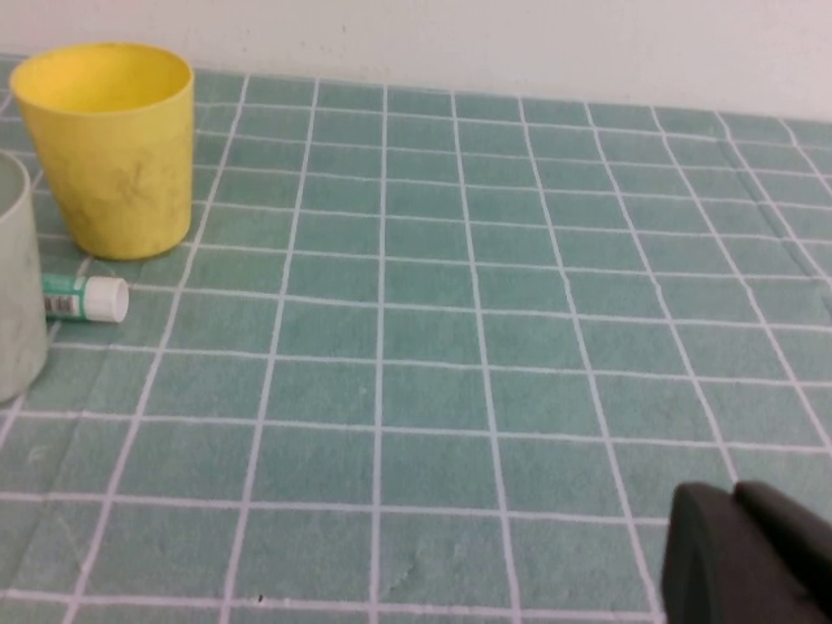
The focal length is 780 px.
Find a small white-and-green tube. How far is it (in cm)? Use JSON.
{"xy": [87, 298], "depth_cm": 32.7}
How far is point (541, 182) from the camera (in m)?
0.453
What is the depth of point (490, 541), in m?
0.275
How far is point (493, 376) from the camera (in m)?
0.334
